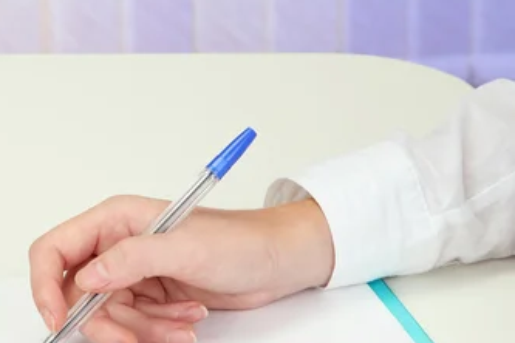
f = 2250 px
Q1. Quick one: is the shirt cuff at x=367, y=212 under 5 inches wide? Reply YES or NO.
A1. YES.

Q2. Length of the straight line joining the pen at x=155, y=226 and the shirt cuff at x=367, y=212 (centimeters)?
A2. 14.2 centimeters.

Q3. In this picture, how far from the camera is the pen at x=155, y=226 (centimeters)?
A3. 113.7 centimeters.

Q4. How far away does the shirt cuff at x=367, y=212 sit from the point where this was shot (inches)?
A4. 48.1 inches.

